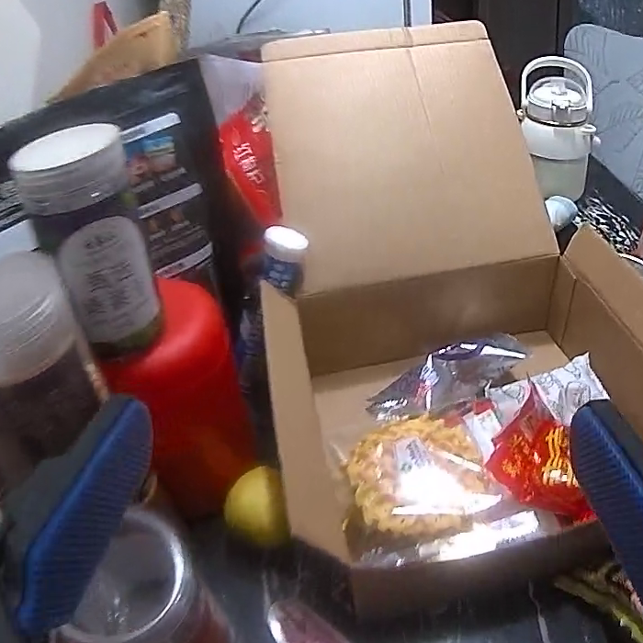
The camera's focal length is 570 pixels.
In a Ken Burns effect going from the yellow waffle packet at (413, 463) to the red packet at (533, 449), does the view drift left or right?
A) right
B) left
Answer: A
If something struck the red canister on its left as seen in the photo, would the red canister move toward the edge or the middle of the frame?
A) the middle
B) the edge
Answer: A
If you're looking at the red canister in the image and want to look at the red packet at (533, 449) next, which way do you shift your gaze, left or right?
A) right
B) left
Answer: A
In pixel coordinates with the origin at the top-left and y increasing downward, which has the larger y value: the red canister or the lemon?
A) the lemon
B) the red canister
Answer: A
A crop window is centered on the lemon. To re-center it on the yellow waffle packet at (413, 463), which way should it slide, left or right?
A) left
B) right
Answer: B
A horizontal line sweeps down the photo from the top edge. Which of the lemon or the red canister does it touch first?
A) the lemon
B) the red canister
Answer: B
